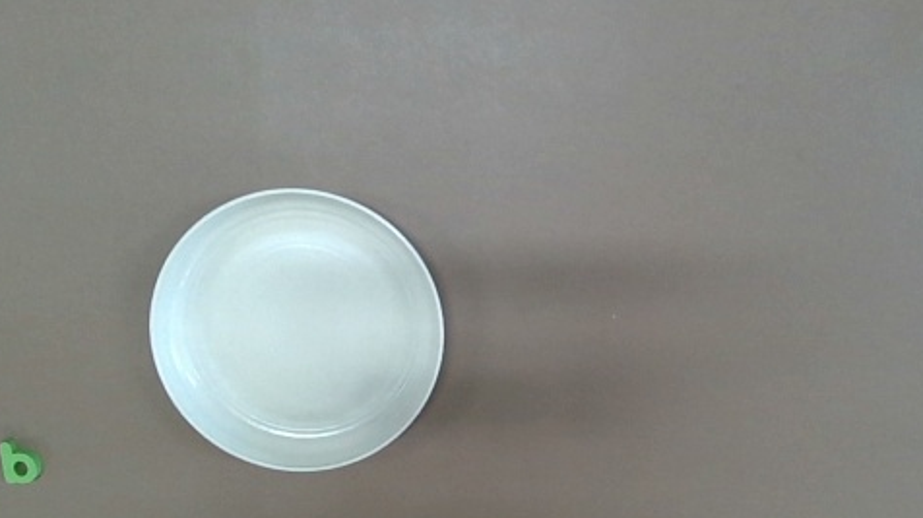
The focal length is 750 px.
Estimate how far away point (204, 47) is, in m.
0.493
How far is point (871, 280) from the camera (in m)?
0.538
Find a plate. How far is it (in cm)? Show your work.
Pixel: (297, 330)
Opposite edges: (150, 329), (443, 329)
Size in the image = 443 - 150 = 293 px
Actual size ≈ 19.8 cm
Depth = focal length × actual size / size in the image = 750 × 19.8 / 293 = 50.7 cm
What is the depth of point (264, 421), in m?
0.540
